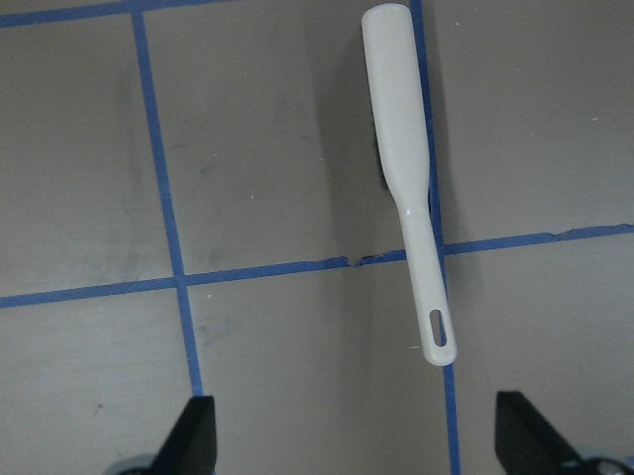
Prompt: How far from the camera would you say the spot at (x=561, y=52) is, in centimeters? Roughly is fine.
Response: 40 cm

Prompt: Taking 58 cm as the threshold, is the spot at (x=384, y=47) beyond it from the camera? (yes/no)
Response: no

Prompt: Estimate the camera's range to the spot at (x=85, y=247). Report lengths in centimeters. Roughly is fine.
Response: 41 cm

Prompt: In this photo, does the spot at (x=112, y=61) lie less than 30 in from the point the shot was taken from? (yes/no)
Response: yes

